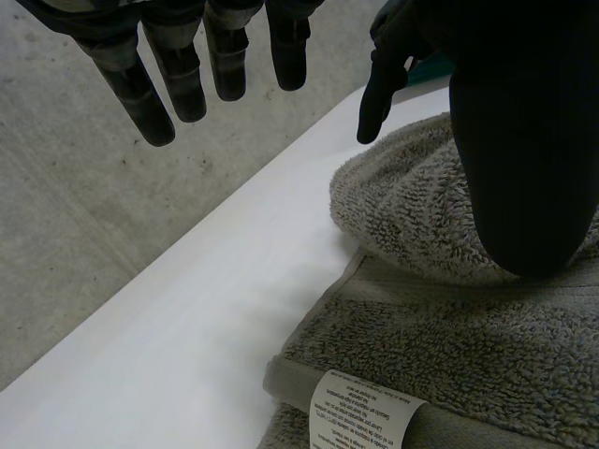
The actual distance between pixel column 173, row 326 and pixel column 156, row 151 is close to thirty-six centimetres.
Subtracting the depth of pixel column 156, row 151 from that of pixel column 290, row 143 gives seventeen centimetres.
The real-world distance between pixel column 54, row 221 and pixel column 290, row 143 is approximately forty-five centimetres.
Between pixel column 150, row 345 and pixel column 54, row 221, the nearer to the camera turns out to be pixel column 150, row 345.
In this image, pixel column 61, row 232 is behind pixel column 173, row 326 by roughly eighteen centimetres.
